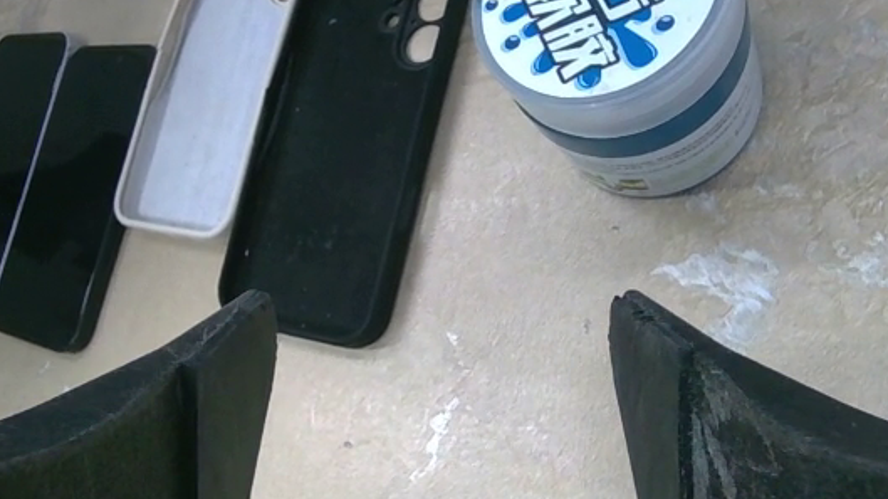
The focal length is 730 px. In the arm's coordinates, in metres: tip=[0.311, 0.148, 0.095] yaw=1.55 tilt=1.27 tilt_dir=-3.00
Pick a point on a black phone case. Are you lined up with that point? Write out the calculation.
Black phone case: pixel (324, 224)
Spot straight below the gripper: (578, 363)
Offset right in the image ≈ -0.092 m
Offset up in the image ≈ 0.057 m
Image right, in the arm's axes = (cos(yaw), sin(yaw)) = (cos(1.55), sin(1.55)) = (0.021, 1.000)
Image up, in the arm's axes = (-sin(yaw), cos(yaw)) = (-1.000, 0.021)
Move = offset right * image right + offset up * image up = -0.092 * (0.021, 1.000) + 0.057 * (-1.000, 0.021) = (-0.059, -0.091) m
Goal = tip + move = (0.311, 0.148) + (-0.059, -0.091) = (0.252, 0.057) m
Length of the move = sqrt((-0.059)^2 + (-0.091)^2) = 0.108 m
Lined up (within 0.02 m)? 0.108 >= 0.02, so no
